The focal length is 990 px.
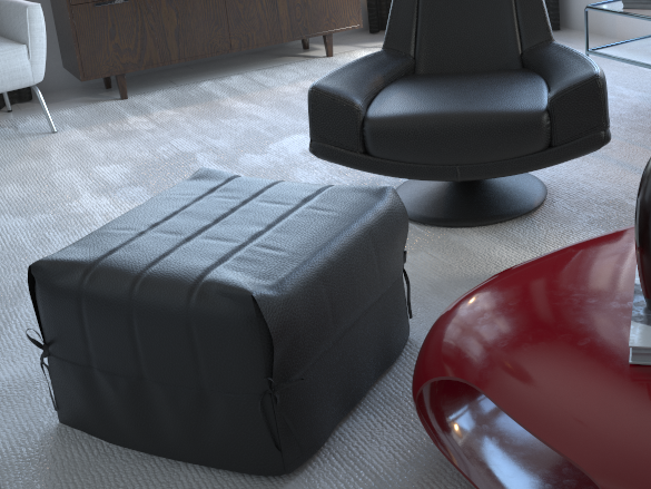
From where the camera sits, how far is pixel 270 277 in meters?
1.79

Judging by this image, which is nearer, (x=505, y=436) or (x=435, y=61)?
(x=505, y=436)

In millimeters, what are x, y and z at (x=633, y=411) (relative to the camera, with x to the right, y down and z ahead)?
(438, 238, 1401)

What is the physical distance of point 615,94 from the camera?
382cm

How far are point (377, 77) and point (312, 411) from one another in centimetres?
133

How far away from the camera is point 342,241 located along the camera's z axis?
193 cm

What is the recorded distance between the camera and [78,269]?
192 cm

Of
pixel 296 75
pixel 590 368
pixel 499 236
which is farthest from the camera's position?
pixel 296 75

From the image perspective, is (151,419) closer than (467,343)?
No

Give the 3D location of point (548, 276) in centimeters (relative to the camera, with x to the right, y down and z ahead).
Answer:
(41, 6, 181)

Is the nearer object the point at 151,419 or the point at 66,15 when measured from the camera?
the point at 151,419

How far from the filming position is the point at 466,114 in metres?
2.59

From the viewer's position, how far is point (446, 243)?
2.70m

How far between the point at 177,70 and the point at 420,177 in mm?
2602

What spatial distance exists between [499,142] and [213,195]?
829 millimetres

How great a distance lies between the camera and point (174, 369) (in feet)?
6.06

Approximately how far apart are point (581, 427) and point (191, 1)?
138 inches

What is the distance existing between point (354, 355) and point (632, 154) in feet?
5.22

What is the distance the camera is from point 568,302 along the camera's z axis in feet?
5.56

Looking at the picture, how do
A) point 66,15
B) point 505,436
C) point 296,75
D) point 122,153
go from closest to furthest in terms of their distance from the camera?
point 505,436
point 122,153
point 66,15
point 296,75

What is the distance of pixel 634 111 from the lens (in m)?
3.58

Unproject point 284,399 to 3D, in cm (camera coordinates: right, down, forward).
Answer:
(-7, 27, 180)

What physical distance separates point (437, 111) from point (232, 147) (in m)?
1.24
